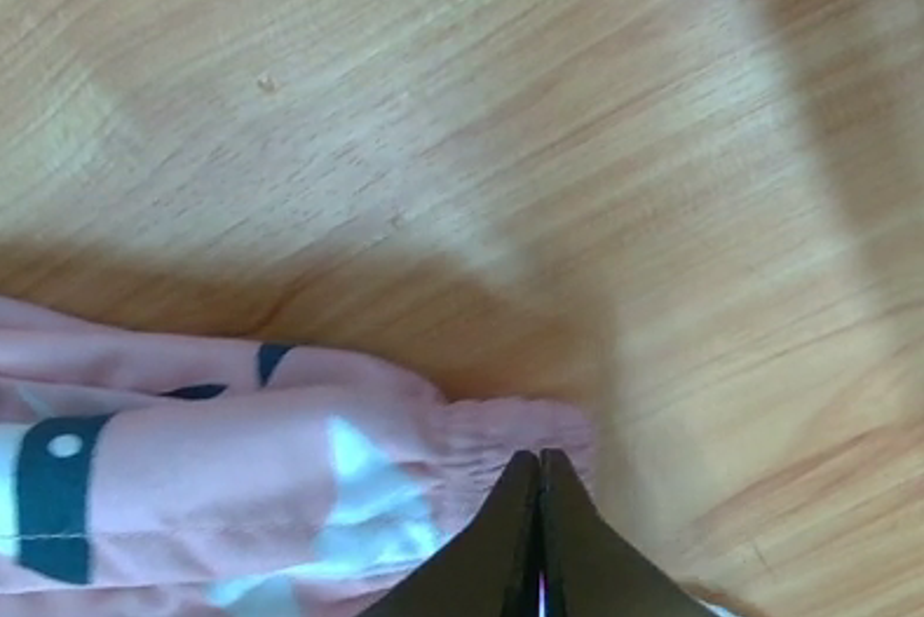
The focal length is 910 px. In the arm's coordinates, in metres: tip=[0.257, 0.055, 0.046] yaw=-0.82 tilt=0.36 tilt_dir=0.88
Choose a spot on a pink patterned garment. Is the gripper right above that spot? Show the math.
Pink patterned garment: at (24, 468)
Going straight down, the gripper lands at: (550, 392)
Error right in the picture ≈ -0.092 m
Error up in the picture ≈ -0.003 m
Picture right, in the arm's axes = (cos(yaw), sin(yaw)) = (cos(-0.82), sin(-0.82)) = (0.682, -0.731)
Picture up, in the arm's axes = (-sin(yaw), cos(yaw)) = (0.731, 0.682)
Move = error right × picture right + error up × picture up = -0.092 × (0.682, -0.731) + (-0.003) × (0.731, 0.682) = (-0.065, 0.065) m
New position = tip + move = (0.257, 0.055) + (-0.065, 0.065) = (0.192, 0.120) m
Distance to move = √((-0.065)² + 0.065²) = 0.092 m
Lined up (within 0.02 m)? 0.092 ≥ 0.02, so no
